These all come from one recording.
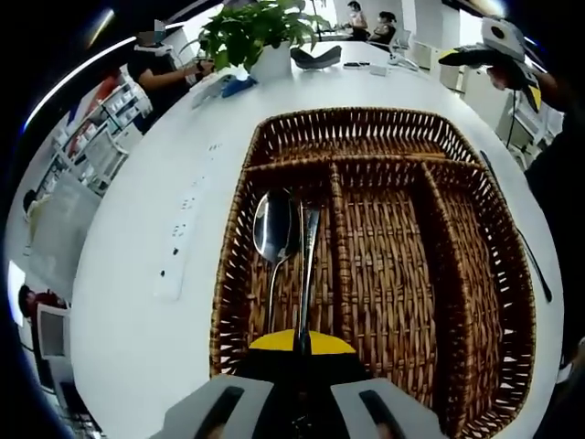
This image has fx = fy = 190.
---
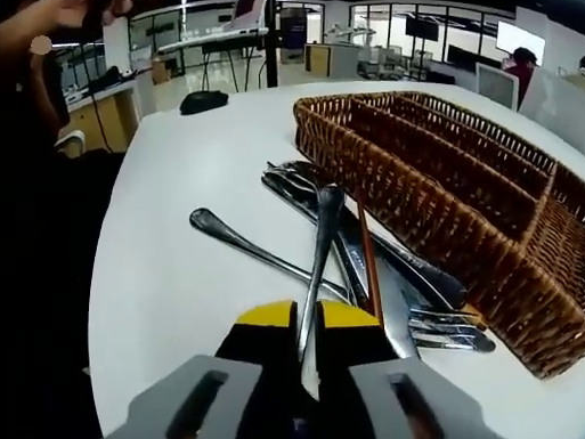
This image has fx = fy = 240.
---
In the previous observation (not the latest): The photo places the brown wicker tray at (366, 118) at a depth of 0.20 meters.
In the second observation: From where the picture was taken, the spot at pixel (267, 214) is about 0.19 meters away.
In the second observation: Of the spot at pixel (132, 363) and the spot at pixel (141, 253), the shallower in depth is the spot at pixel (132, 363).
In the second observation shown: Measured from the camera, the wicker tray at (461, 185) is 0.18 meters away.
